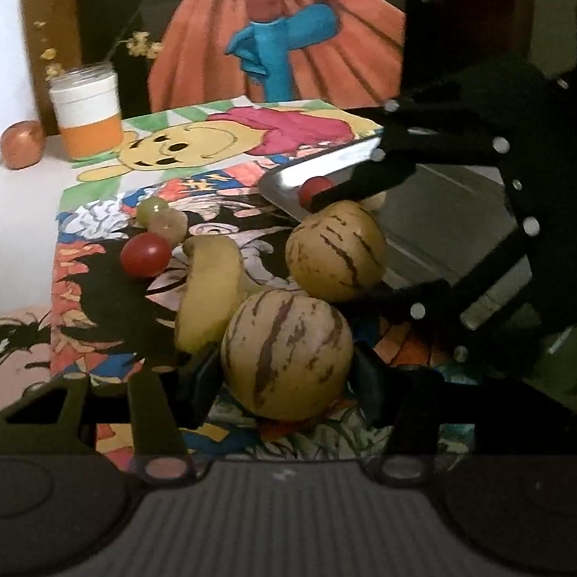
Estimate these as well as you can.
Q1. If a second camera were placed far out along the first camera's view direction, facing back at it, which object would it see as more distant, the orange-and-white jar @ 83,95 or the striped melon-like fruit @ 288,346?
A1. the striped melon-like fruit

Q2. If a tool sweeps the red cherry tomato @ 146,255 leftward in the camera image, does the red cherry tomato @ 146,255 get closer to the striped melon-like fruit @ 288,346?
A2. no

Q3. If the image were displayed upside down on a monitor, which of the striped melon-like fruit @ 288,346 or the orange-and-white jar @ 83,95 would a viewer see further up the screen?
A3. the striped melon-like fruit

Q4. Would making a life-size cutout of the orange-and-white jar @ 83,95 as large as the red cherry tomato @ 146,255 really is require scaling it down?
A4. yes

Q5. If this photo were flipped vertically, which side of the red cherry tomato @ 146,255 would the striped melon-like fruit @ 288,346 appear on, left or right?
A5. right

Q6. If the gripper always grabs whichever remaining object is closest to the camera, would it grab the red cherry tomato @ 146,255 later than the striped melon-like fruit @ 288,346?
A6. yes

